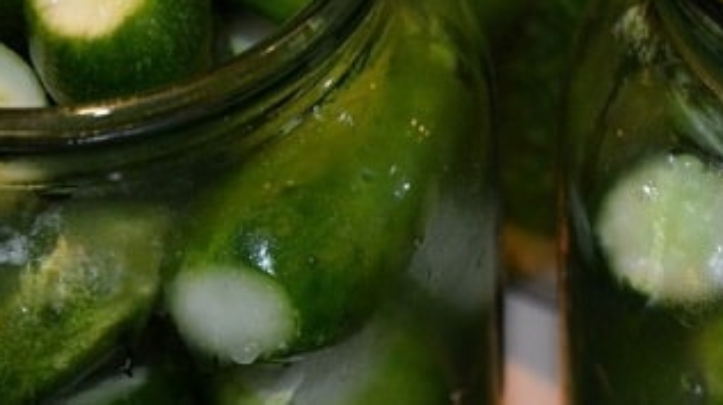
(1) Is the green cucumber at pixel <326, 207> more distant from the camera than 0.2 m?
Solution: Yes.
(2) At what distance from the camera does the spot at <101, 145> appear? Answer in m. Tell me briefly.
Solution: I'd estimate 0.454 m.
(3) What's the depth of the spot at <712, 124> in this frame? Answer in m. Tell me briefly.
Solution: Around 0.476 m.
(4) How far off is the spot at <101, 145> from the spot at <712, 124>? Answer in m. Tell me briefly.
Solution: I get 0.082 m.
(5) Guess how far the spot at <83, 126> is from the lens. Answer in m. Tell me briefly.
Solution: Roughly 0.451 m.
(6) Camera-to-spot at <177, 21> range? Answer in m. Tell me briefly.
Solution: Around 0.482 m.
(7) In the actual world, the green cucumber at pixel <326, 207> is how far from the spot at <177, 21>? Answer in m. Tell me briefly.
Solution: ~0.033 m
